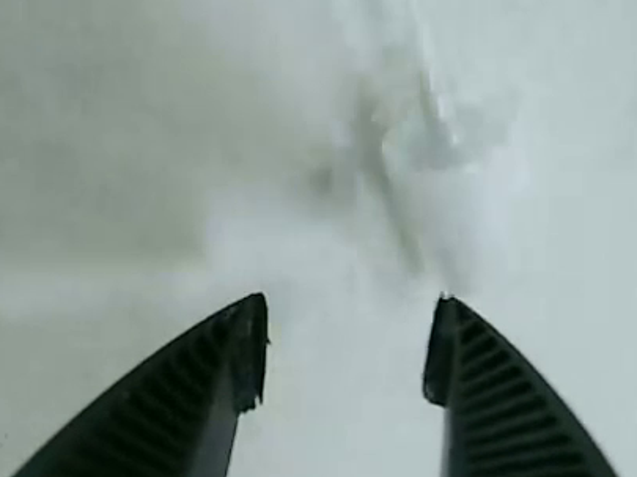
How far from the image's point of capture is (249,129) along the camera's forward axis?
5.09 inches

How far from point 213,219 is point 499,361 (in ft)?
0.189

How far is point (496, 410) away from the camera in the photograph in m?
0.103

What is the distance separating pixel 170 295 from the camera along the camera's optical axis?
0.136 m

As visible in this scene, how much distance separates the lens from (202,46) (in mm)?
120

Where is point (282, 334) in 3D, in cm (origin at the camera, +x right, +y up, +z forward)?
(-0.8, -2.1, 15.1)

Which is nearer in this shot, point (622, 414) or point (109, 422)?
point (109, 422)

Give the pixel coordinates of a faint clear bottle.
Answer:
(433,137)

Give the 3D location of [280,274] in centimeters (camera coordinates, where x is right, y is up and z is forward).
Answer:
(-0.8, -0.7, 14.4)

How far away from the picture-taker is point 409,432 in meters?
0.175

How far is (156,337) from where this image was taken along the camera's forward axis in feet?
0.456

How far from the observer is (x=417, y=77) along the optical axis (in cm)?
13.8

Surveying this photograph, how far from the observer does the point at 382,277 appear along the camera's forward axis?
15.4 centimetres

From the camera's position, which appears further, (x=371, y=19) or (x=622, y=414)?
(x=622, y=414)

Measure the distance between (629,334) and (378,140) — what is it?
103mm

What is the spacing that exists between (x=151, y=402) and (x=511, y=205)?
0.094 m

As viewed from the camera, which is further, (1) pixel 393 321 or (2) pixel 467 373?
(1) pixel 393 321
